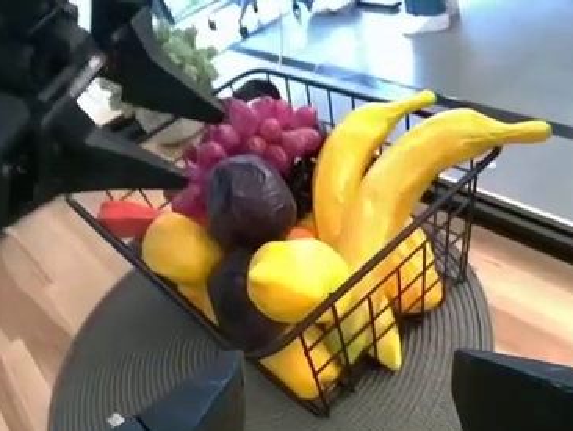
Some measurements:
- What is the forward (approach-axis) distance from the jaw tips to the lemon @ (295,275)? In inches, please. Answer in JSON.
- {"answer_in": 6.3}
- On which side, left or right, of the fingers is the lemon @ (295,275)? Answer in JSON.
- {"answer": "left"}
